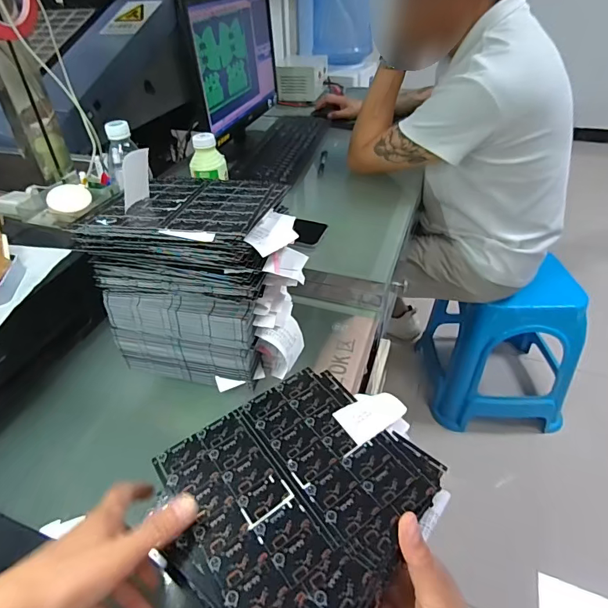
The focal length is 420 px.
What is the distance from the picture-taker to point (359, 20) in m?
1.553

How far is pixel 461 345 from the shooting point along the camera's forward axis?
3.875ft

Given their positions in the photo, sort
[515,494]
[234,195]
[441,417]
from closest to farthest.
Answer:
[234,195] → [441,417] → [515,494]

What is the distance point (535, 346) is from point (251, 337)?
4.379ft

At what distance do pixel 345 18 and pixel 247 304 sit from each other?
1.592 meters

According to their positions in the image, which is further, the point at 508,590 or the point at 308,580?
the point at 508,590

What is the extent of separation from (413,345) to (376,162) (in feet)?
2.771

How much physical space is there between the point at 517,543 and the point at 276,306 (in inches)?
60.90

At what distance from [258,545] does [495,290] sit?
0.876 metres

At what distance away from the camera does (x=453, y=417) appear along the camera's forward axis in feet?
4.291

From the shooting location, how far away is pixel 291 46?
1.486 meters

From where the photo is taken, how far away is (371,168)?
0.877 metres

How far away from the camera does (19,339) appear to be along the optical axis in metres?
0.453

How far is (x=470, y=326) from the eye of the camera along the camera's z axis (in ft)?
3.725

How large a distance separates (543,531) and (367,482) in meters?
1.548

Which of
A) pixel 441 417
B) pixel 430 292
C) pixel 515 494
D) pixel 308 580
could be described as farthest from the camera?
pixel 515 494

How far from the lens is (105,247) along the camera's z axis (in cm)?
40.0

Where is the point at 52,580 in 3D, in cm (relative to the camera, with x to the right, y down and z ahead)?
(-14.8, 16.2, 25.5)

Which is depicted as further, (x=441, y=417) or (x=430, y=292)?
(x=441, y=417)

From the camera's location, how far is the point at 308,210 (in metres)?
0.982

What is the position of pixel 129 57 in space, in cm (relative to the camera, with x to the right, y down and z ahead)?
(-53.3, -75.4, 119.6)

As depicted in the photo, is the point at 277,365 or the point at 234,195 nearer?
the point at 234,195

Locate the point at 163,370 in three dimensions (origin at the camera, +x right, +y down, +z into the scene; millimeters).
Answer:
(-172, 80, 514)
